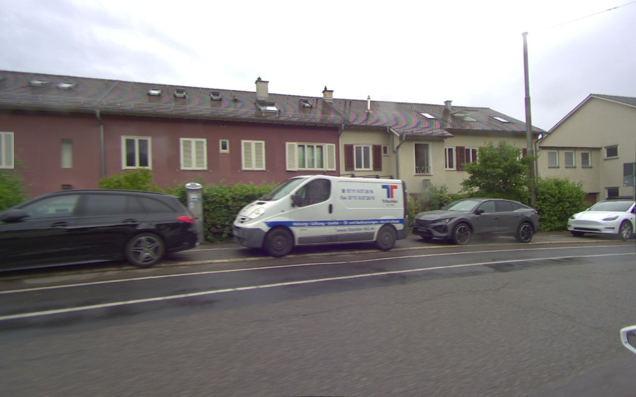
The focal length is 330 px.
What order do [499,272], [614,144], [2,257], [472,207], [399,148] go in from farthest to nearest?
[614,144]
[399,148]
[472,207]
[499,272]
[2,257]

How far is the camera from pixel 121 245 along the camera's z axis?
617 centimetres

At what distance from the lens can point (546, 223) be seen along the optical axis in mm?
16299

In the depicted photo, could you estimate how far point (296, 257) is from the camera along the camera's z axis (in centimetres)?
771

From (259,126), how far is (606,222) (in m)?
15.7

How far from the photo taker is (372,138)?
62.3 feet

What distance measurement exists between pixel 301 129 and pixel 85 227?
42.6 feet

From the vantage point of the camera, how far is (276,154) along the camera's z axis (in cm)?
1714

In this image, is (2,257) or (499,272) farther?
(499,272)

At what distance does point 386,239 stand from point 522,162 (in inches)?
369

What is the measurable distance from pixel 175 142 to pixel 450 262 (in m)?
13.3

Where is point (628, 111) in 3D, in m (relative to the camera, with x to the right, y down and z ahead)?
(20.95, -5.85, 22.19)

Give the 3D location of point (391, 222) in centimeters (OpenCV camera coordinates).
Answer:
(198, 58, 916)

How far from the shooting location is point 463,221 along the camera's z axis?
10.3 m

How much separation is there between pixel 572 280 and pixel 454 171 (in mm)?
15437

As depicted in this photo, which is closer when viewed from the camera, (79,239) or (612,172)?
(79,239)

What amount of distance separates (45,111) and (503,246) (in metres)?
18.3

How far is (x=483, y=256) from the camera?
834cm

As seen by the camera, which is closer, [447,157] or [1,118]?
[1,118]

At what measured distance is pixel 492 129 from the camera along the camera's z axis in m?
21.1

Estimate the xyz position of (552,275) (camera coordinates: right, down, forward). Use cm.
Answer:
(451, 140, 634)

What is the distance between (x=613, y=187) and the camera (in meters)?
23.2

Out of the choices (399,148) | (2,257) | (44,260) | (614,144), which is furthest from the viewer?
(614,144)
